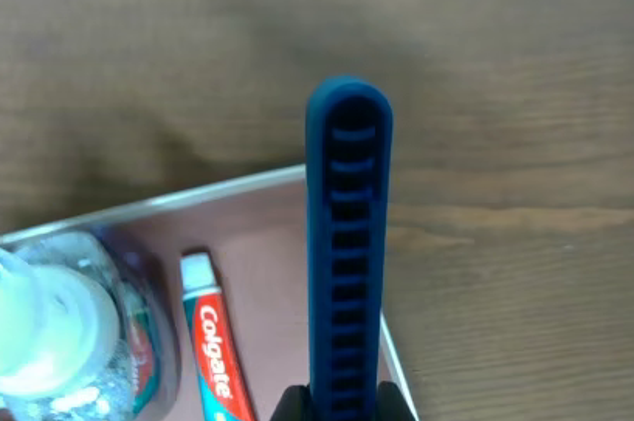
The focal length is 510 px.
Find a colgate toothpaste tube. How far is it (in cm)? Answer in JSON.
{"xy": [227, 409], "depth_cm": 25.5}
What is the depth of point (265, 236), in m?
0.297
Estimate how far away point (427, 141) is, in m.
0.332
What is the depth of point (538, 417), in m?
0.291
